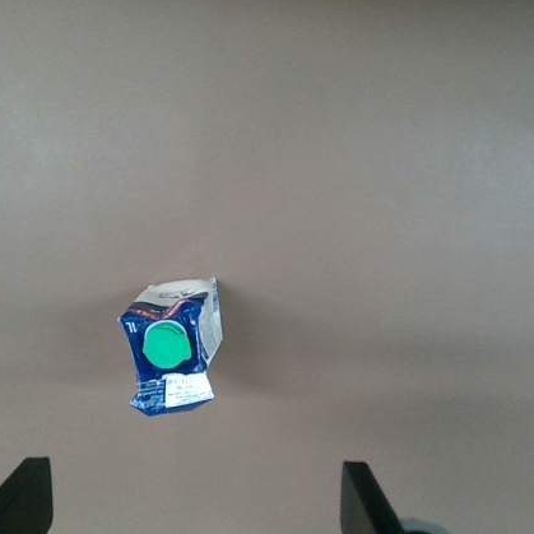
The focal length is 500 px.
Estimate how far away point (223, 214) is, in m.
0.53
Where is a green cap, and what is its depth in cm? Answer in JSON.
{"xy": [167, 346], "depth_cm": 34.6}
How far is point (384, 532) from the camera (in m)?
0.11
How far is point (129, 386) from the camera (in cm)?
56.0
